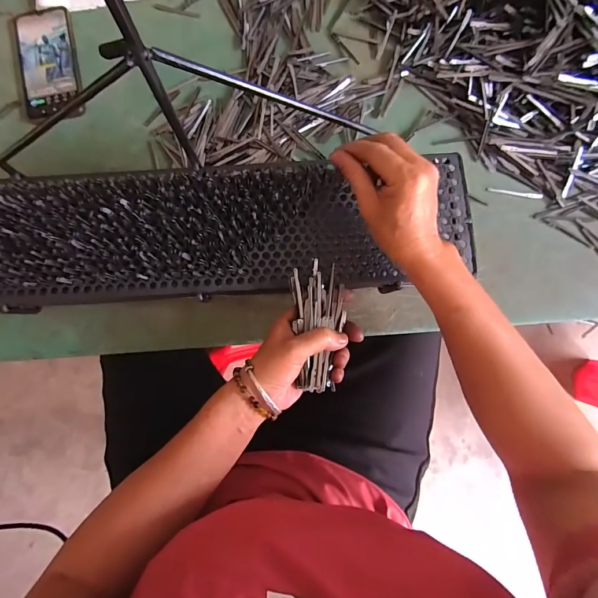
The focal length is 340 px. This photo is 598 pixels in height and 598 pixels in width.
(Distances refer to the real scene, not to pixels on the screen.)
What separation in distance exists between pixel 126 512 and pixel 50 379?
36.54 inches

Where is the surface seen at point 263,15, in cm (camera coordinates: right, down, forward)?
(-5.1, -40.0, 44.8)

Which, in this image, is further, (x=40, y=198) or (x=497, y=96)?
(x=497, y=96)

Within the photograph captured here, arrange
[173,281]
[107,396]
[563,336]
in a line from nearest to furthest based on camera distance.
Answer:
[173,281] < [107,396] < [563,336]

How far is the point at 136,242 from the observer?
0.345 meters

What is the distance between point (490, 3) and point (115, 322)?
634 millimetres

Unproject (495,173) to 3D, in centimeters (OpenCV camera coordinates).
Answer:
(25.4, -16.7, 45.6)

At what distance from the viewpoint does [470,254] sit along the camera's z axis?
38.2 centimetres

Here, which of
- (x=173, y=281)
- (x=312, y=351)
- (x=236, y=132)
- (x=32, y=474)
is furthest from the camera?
(x=32, y=474)

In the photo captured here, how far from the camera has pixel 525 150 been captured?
0.448 m

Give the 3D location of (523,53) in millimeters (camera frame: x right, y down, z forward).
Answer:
(273, -303, 419)

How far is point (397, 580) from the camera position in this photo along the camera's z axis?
0.745ft

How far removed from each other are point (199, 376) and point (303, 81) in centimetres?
44.6

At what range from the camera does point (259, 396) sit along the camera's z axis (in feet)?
1.036

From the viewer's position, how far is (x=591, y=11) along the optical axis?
1.310ft

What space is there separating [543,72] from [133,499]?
64.3 cm

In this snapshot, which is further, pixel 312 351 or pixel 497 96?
pixel 497 96

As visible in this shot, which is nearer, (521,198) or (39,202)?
(39,202)

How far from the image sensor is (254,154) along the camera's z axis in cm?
43.4

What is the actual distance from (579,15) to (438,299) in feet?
1.325

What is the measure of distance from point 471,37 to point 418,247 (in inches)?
13.43

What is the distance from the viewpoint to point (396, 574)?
231 millimetres

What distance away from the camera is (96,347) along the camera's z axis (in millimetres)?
409
